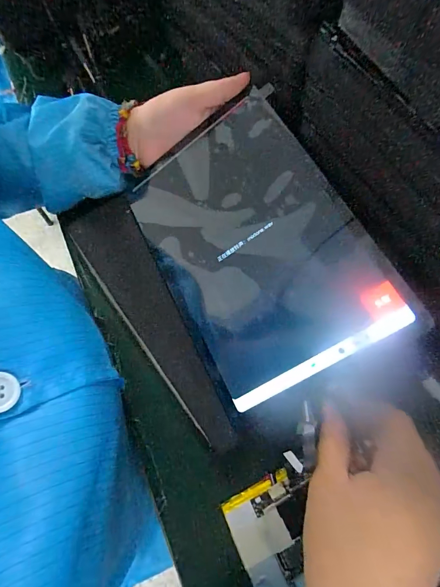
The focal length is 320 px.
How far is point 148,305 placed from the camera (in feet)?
0.906

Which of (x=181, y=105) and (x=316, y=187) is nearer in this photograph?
(x=316, y=187)

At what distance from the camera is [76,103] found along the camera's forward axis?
282mm

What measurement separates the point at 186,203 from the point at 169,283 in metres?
0.073

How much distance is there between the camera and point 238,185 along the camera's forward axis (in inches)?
10.62

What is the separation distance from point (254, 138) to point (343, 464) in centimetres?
24.6

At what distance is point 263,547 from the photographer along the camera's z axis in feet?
0.732

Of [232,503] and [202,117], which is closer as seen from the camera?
[232,503]

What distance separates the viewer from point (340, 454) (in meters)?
0.184

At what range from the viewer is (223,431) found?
25.0 centimetres

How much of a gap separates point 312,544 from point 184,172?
0.279 m

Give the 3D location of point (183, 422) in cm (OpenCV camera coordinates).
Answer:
(-3.0, 10.4, 26.0)

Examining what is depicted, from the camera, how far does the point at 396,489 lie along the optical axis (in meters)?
0.166

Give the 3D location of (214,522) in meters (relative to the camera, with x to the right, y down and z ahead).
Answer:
(-0.004, 0.168, 0.236)

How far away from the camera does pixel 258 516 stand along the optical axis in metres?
0.229

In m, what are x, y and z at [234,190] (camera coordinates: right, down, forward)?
(0.012, -0.086, 0.271)

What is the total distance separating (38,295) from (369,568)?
23.4 centimetres

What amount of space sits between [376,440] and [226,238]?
17.6cm

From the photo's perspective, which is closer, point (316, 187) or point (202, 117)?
point (316, 187)

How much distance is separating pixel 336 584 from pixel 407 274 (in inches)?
7.60

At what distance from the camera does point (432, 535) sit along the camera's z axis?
0.153 m
